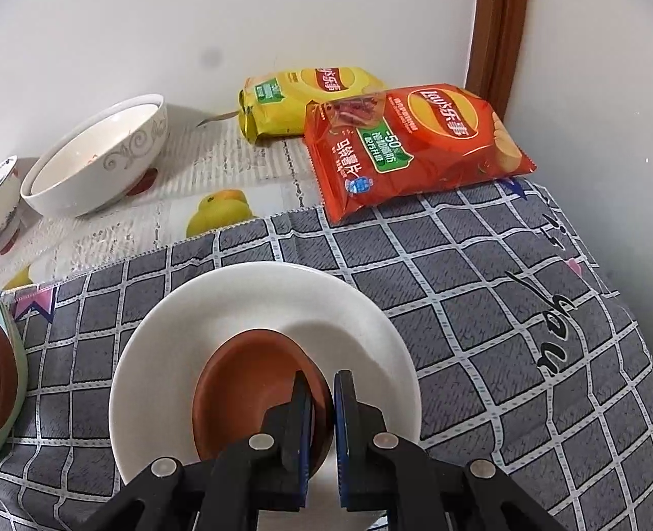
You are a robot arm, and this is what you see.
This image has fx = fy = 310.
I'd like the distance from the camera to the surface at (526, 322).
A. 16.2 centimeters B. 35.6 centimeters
A. 16.2 centimeters
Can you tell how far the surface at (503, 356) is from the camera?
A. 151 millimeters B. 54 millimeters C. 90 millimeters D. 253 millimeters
A. 151 millimeters
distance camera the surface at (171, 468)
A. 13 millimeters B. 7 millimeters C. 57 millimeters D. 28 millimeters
C. 57 millimeters
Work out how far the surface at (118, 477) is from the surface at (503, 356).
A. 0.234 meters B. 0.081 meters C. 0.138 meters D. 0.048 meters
A. 0.234 meters
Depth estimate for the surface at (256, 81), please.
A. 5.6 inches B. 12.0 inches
B. 12.0 inches
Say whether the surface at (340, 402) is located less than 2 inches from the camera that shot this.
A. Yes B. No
B. No
